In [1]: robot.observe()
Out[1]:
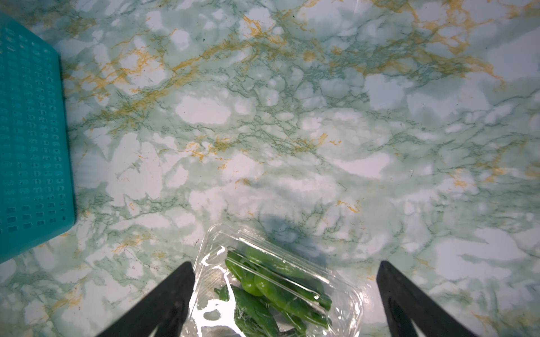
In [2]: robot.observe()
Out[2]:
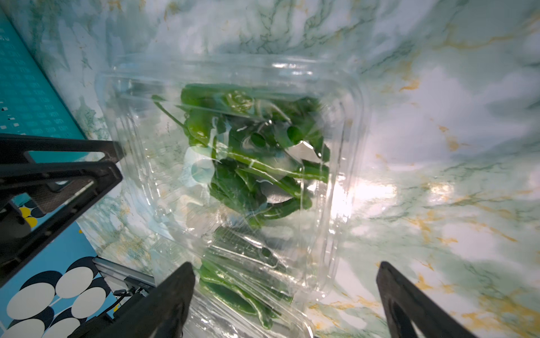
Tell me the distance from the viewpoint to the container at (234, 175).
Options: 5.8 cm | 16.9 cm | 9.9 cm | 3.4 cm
16.9 cm
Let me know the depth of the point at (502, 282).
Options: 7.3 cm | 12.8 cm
12.8 cm
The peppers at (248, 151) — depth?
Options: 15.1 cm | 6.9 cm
15.1 cm
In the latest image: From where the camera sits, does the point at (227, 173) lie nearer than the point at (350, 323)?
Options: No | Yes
Yes
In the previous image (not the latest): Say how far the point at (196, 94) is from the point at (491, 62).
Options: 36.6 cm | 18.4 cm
36.6 cm
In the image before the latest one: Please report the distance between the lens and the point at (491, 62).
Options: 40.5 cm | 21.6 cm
21.6 cm
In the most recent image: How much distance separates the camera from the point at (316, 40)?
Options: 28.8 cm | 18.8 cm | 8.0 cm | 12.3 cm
12.3 cm
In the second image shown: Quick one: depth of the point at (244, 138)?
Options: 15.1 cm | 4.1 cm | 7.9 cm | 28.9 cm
15.1 cm
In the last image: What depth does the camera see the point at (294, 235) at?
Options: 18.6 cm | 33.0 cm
18.6 cm
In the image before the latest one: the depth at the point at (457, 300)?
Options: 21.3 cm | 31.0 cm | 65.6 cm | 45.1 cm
21.3 cm
